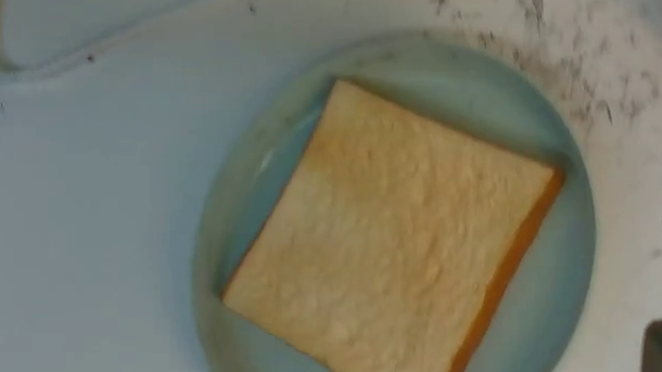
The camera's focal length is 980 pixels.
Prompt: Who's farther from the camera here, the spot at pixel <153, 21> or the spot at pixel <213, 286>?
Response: The spot at pixel <153, 21>

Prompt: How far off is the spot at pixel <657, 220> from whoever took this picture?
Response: Roughly 39.0 centimetres

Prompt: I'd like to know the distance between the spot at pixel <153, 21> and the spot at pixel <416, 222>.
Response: Roughly 21.3 centimetres

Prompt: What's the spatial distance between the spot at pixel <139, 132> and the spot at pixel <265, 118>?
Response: Roughly 8.5 centimetres

